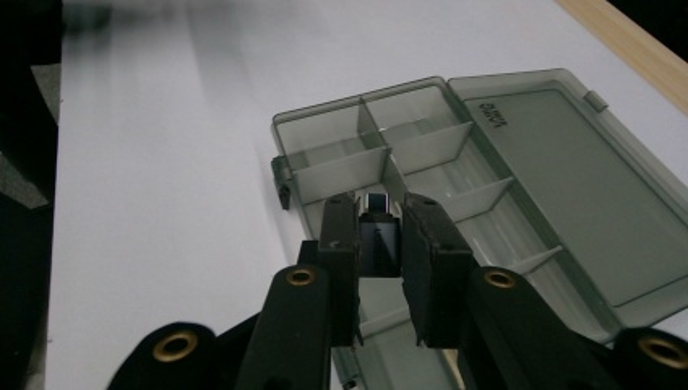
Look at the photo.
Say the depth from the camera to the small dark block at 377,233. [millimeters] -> It's roughly 87 mm from the lens.
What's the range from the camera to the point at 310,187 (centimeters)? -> The point at 310,187 sits about 23.4 cm away.
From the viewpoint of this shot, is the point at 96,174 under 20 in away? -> Yes
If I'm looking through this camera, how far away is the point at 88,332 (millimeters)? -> 207 mm.
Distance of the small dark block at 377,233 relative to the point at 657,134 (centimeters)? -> Roughly 33.4 cm in a straight line.
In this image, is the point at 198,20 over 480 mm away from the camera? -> No
